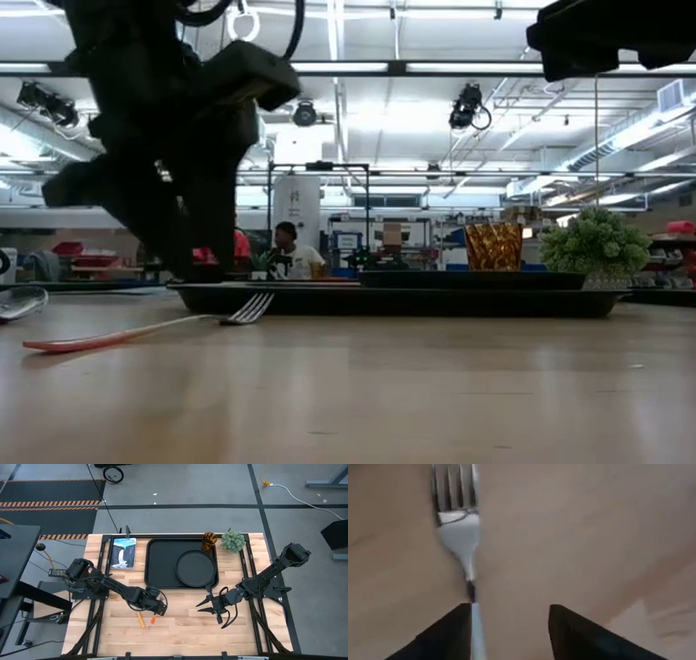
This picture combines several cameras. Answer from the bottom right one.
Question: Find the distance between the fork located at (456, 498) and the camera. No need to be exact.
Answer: 13 centimetres

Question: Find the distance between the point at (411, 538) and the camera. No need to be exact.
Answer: 13 centimetres

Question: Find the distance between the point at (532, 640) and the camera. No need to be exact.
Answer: 16 centimetres

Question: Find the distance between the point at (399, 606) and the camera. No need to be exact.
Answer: 13 centimetres

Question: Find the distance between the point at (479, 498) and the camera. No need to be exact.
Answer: 14 centimetres

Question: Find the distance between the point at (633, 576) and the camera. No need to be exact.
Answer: 18 centimetres

